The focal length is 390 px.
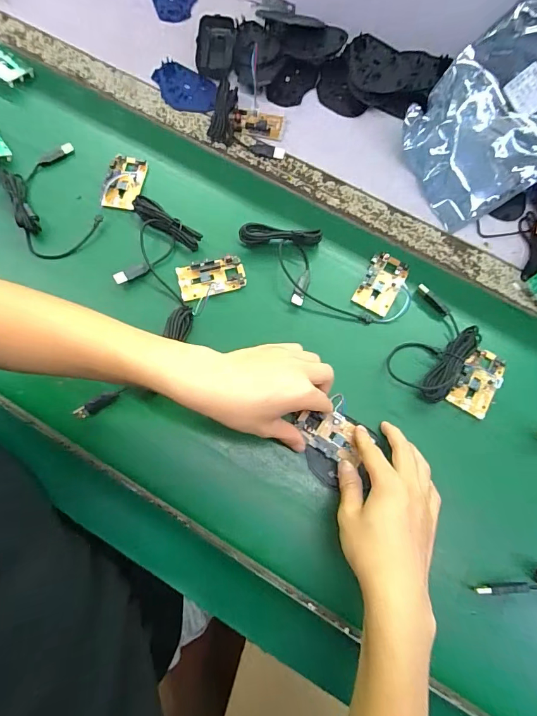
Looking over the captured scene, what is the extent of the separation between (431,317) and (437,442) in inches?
5.81

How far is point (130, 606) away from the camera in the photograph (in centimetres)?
37.4

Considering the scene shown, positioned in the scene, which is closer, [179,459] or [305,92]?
[179,459]

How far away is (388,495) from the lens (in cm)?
33.4

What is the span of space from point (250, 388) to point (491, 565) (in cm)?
31.1

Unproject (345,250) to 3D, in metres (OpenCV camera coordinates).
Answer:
(0.098, -0.136, 0.493)

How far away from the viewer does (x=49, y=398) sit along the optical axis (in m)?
0.432

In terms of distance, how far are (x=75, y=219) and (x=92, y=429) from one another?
26.7 cm

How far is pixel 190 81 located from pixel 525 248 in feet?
1.729

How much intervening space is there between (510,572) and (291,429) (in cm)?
26.7

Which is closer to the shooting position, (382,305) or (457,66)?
(382,305)

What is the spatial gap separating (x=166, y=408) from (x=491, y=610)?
0.390m

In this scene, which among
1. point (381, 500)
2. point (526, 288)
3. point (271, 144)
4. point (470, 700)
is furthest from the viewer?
point (271, 144)

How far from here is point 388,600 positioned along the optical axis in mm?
290

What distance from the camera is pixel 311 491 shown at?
0.408m

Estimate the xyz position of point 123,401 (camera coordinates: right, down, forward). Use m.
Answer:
(-0.159, 0.047, 0.431)

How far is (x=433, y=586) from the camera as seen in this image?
15.51 inches

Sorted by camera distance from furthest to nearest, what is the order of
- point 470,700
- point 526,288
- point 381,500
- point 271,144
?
point 271,144 → point 526,288 → point 470,700 → point 381,500

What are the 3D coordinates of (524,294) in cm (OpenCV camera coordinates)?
(31.9, -8.0, 48.6)

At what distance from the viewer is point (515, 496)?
0.420 m

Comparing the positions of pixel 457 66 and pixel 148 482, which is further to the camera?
pixel 457 66

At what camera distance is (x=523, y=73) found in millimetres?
488

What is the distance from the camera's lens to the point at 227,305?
0.466 meters
